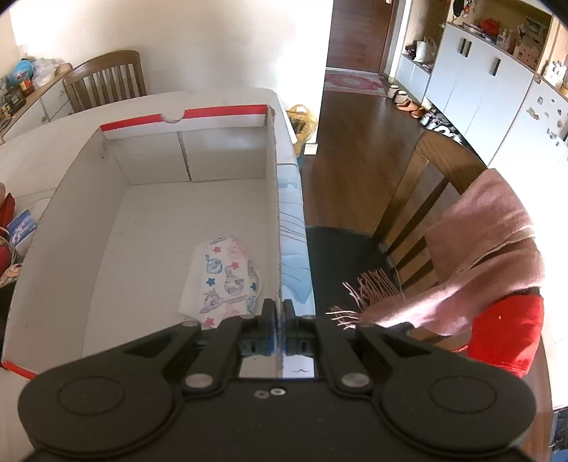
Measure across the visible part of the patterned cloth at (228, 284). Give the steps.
Real span ≈ 7.7 cm
Edge pixels: (187, 273), (261, 294)
Span in pixels = √((261 − 187)² + (294 − 273)²) = 77 px
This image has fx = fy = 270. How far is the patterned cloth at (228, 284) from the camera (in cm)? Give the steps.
Distance = focal length × real span ÷ span in pixels = 270 × 7.7 ÷ 77 = 27.0 cm
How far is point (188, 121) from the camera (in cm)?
25.3
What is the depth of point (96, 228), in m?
0.253
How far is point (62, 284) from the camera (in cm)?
19.0
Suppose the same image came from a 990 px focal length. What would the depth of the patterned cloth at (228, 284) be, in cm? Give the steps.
Distance = focal length × real span ÷ span in pixels = 990 × 7.7 ÷ 77 = 99.0 cm
